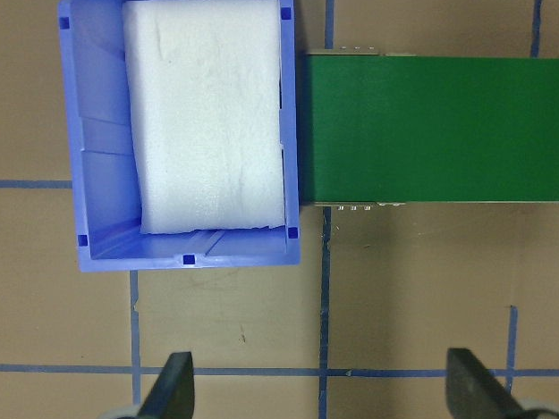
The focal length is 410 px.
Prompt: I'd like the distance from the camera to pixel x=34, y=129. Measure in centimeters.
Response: 50.4 cm

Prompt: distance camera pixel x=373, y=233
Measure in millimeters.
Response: 512 mm

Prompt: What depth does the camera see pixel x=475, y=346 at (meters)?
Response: 0.526 m

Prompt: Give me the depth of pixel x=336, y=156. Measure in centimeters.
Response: 43.2 cm

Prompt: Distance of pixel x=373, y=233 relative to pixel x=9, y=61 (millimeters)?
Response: 485 mm

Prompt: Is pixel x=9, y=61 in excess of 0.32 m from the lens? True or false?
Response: true

